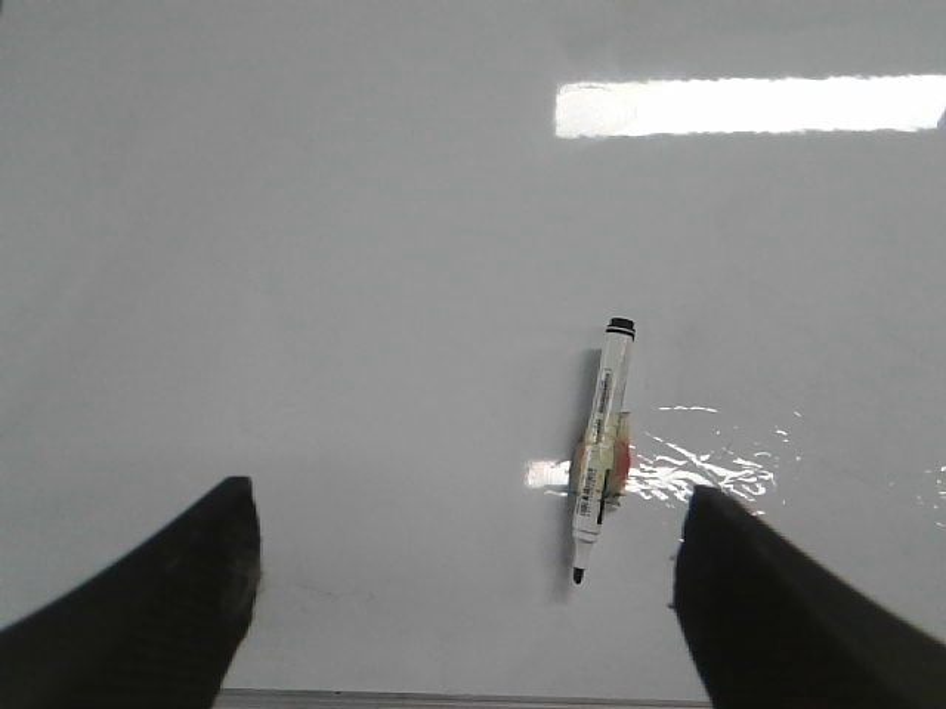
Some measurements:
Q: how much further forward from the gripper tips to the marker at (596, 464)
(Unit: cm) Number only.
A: 23.2
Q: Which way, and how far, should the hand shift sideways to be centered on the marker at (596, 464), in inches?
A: right 2.7
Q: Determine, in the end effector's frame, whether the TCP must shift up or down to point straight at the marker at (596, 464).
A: down
